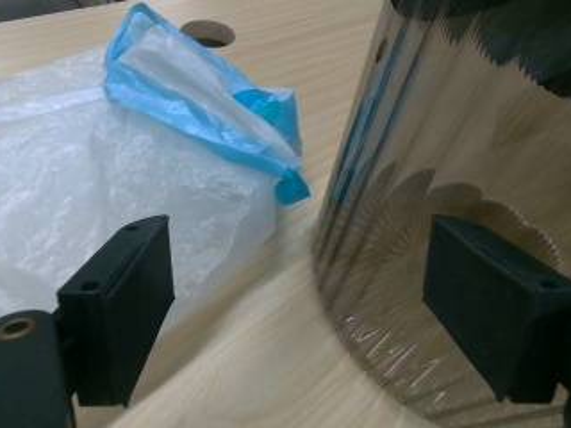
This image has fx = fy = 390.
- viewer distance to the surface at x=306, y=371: 0.176 meters
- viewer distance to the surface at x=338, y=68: 0.348 meters
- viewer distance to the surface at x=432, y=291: 0.098 meters
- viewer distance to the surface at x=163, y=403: 0.157 meters
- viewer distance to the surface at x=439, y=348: 0.142 meters
